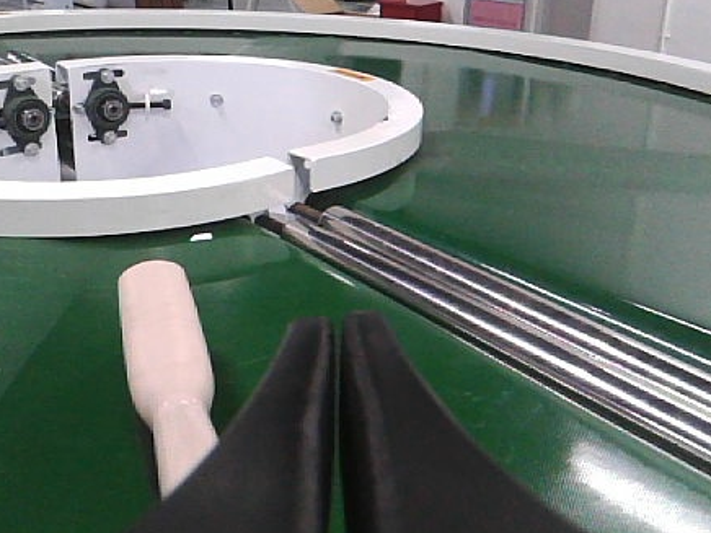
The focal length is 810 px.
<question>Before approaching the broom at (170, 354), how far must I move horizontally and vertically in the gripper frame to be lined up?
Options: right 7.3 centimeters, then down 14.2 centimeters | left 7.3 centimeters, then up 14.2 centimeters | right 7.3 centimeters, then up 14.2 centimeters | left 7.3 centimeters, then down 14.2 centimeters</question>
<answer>left 7.3 centimeters, then down 14.2 centimeters</answer>
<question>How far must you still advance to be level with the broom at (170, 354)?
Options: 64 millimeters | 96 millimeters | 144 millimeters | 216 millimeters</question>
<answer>216 millimeters</answer>
